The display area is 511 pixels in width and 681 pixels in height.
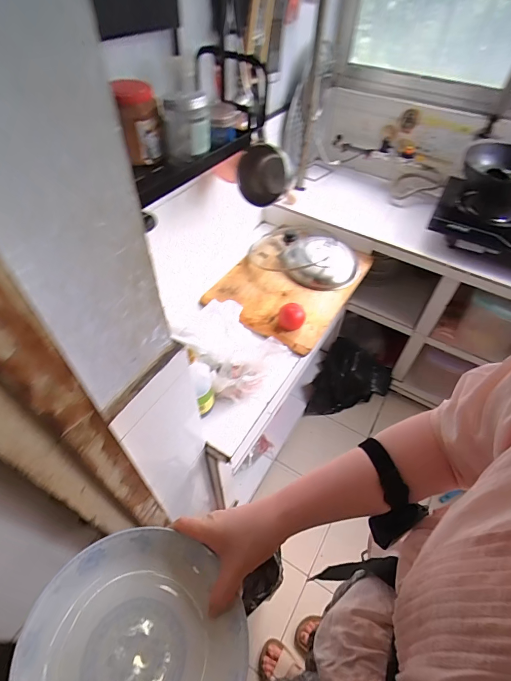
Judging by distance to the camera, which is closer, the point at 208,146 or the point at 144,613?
the point at 144,613

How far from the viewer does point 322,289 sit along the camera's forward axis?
1.167 m

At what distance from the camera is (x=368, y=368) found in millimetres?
1627

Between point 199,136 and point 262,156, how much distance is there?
234 millimetres

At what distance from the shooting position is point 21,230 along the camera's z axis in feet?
0.919

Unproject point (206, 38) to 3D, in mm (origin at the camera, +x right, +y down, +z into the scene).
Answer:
(-110, -673, 786)

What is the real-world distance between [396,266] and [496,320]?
0.397 meters

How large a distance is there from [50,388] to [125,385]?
0.175m

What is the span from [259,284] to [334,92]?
85.6 centimetres

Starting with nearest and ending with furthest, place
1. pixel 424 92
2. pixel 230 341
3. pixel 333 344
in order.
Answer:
pixel 230 341 → pixel 424 92 → pixel 333 344

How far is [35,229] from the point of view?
0.289m

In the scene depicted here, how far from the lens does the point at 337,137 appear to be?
1.452 metres

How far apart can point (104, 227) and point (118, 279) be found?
60 mm

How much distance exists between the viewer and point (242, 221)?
1.344 meters

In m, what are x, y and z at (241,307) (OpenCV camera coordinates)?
(-0.043, -0.102, 1.083)

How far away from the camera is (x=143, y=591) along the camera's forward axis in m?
0.368

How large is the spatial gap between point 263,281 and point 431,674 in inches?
39.98

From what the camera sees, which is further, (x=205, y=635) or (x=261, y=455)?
(x=261, y=455)

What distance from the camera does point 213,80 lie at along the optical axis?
860 mm

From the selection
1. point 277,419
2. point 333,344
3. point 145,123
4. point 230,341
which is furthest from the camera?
point 333,344

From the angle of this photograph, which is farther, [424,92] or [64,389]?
[424,92]

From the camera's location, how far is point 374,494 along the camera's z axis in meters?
0.390

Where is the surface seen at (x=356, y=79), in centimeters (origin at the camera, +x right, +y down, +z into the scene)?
(38.4, -99.3, 134.3)
